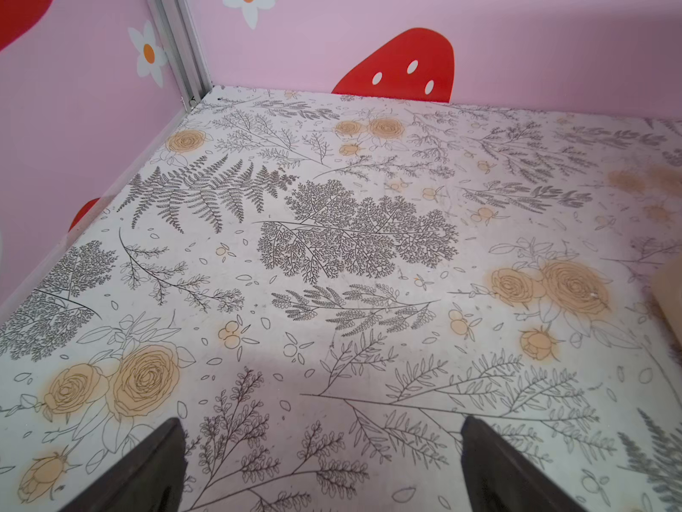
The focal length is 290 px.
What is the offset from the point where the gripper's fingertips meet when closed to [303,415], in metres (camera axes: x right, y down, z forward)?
(-0.015, 0.023, 0.050)

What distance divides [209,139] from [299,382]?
9.80 inches

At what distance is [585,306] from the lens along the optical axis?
183 mm

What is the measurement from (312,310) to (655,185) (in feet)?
0.973

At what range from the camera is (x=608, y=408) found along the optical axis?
0.149 meters

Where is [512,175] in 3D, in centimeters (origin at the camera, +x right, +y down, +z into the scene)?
(14.7, -6.4, 25.6)

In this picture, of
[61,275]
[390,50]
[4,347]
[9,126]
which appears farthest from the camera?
[390,50]

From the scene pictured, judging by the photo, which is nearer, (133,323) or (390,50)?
(133,323)

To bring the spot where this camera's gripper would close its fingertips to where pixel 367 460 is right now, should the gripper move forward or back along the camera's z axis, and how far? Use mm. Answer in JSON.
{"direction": "forward", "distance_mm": 40}

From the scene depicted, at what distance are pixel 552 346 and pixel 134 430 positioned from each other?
0.755 ft

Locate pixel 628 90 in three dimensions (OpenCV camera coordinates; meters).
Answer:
(0.323, -0.174, 0.346)

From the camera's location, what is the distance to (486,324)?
17.6 centimetres

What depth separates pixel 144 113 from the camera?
1.099ft

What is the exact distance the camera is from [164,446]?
8.3cm

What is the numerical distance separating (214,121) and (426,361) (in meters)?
0.308

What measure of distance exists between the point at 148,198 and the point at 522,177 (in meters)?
0.321

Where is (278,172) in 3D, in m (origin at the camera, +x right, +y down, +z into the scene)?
(-0.057, -0.070, 0.259)

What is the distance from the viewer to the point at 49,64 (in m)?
0.246

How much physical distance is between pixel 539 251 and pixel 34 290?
13.93 inches

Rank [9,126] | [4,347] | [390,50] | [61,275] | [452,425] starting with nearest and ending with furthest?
1. [452,425]
2. [4,347]
3. [61,275]
4. [9,126]
5. [390,50]

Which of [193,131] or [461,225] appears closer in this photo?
[461,225]

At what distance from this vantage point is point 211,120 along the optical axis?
12.33 inches

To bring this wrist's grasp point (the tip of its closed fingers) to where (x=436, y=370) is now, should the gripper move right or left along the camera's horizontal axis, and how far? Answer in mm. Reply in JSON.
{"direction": "right", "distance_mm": 57}

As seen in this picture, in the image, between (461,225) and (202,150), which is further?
(202,150)

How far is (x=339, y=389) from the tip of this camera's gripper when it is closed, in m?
0.060

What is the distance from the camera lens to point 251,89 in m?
0.358

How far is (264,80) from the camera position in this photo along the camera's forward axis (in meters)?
0.386
